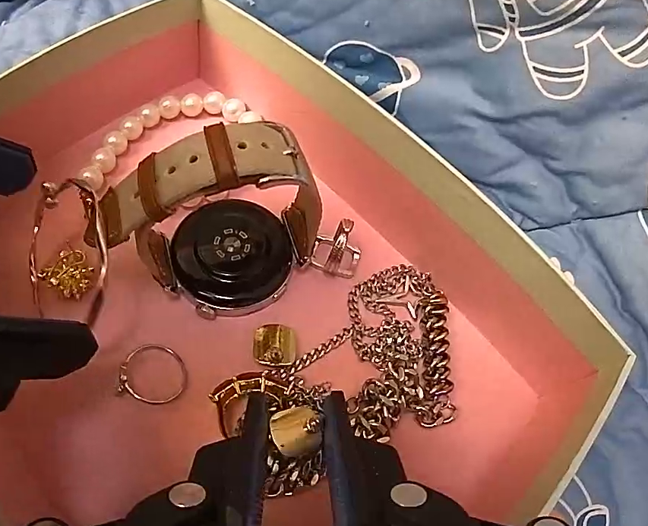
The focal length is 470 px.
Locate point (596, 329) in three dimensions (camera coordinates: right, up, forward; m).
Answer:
(0.078, -0.018, 0.116)

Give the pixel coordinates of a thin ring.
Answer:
(152, 372)

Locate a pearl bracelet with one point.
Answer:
(143,120)

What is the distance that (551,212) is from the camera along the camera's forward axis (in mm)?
175

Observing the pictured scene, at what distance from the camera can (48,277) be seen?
0.447 feet

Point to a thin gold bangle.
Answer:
(67,249)

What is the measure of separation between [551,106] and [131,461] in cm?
18.5

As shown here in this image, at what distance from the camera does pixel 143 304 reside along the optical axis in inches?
5.54

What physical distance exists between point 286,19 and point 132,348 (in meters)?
0.161

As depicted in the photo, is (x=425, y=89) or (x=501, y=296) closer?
(x=501, y=296)

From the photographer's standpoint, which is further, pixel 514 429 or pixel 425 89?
pixel 425 89

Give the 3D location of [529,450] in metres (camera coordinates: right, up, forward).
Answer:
(0.062, -0.055, 0.121)

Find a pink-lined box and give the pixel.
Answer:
(396,181)

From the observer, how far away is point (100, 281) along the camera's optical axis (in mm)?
140

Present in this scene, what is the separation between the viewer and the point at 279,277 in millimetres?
147

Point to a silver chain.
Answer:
[401,348]

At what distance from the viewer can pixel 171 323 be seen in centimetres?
14.0

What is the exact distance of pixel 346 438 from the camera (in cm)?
9.8

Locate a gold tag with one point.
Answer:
(276,341)

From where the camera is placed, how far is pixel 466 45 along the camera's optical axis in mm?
163

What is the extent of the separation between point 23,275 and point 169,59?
10.2 centimetres

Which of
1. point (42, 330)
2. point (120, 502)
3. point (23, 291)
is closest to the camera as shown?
point (42, 330)

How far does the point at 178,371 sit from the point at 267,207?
0.215ft
